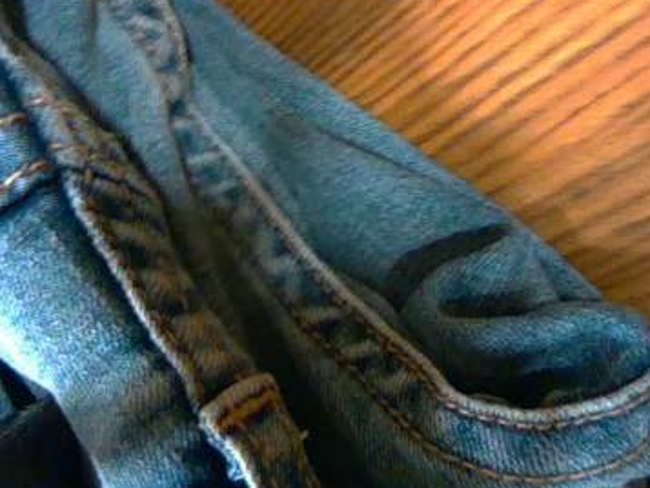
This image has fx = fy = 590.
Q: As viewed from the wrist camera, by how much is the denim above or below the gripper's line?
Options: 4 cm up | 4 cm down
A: 4 cm up
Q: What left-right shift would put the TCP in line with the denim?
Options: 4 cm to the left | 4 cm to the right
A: 4 cm to the left
